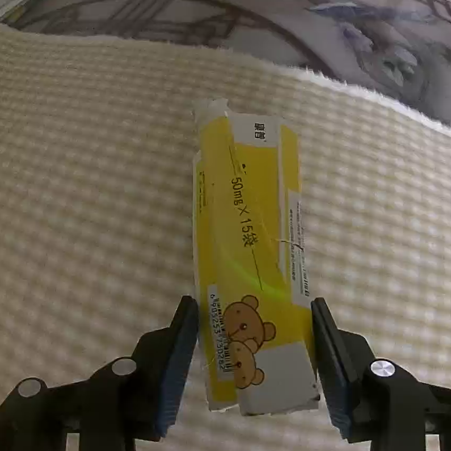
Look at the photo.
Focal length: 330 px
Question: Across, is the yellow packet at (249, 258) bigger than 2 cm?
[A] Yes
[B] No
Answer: [A]

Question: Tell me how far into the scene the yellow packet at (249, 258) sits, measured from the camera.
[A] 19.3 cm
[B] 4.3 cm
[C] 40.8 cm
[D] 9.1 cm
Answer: [D]

